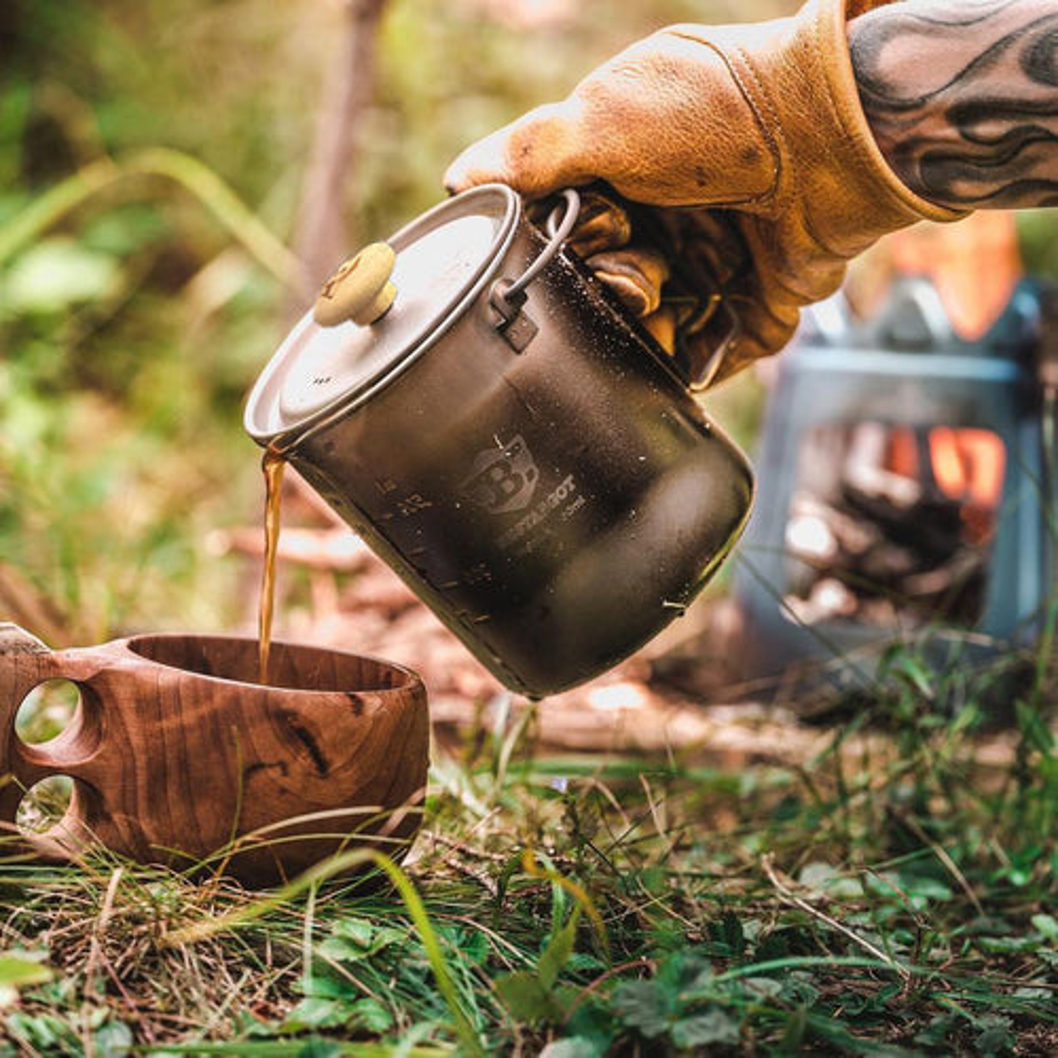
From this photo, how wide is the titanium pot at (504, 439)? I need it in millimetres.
93 millimeters

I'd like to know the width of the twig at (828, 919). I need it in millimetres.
2 millimeters

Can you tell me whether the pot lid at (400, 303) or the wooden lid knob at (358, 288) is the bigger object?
the pot lid

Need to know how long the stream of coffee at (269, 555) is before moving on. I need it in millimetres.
65 millimeters

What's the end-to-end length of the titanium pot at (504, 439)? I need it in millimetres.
131 millimeters

